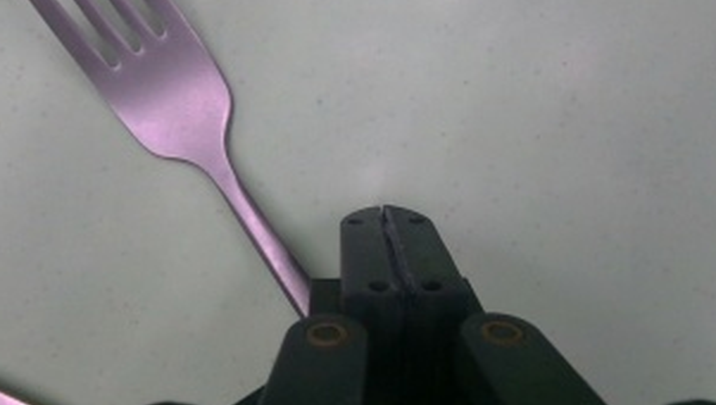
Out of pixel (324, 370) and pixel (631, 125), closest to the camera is pixel (324, 370).
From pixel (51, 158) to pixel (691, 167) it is 5.6 in.
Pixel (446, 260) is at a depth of 3.3 in.
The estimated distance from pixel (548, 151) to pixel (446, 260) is 1.9 in.
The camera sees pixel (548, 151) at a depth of 4.6 in.
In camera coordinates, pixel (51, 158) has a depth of 4.4 in.
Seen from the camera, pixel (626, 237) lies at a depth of 4.6 in.
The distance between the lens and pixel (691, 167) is 4.6 in.
